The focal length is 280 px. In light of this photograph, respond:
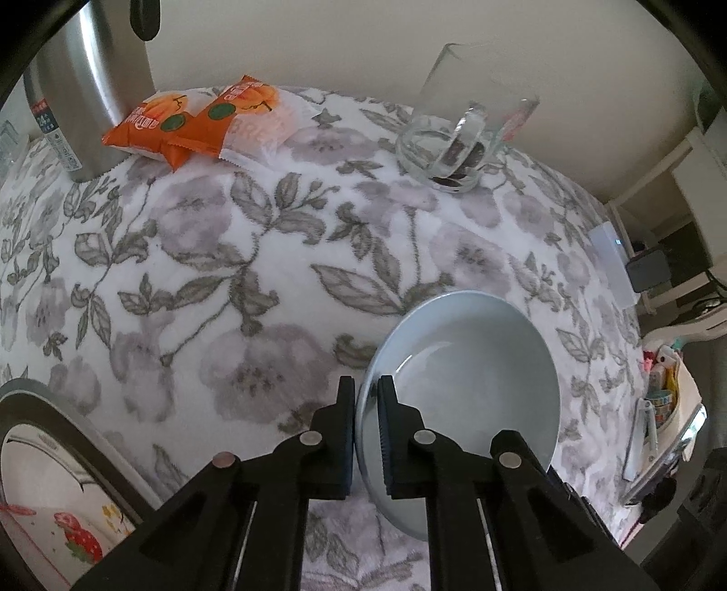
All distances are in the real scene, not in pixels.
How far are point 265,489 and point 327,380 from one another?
0.098m

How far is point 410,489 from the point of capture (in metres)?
0.063

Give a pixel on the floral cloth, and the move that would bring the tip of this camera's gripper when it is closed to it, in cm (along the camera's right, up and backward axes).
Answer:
(227, 255), offset (-8.5, 7.1, -2.9)

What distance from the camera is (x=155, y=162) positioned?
0.540ft

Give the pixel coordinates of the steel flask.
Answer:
(87,82)

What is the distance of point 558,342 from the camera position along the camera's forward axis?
20.0cm

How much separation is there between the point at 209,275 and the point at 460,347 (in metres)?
0.151

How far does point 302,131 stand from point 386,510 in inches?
10.57

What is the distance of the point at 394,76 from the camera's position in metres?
0.237

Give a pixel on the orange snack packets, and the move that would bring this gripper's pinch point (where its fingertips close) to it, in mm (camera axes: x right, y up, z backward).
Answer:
(191, 123), offset (-128, 177, -13)

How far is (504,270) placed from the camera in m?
0.204

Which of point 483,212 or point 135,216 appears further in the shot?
point 483,212

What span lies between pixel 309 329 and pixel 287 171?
0.391 ft

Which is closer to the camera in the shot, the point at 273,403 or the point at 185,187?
the point at 273,403

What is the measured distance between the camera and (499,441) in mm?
118

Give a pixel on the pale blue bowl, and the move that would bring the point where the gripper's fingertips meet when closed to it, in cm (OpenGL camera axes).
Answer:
(459, 387), offset (5.1, -0.4, -0.6)

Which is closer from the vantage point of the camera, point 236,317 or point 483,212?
point 236,317

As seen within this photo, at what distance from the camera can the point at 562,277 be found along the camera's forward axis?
0.738 feet

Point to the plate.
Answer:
(50, 491)

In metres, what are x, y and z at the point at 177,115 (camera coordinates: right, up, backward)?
(-0.148, 0.158, -0.144)

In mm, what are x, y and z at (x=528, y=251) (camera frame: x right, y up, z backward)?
(154, 56, -220)

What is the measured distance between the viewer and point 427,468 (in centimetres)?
6.7
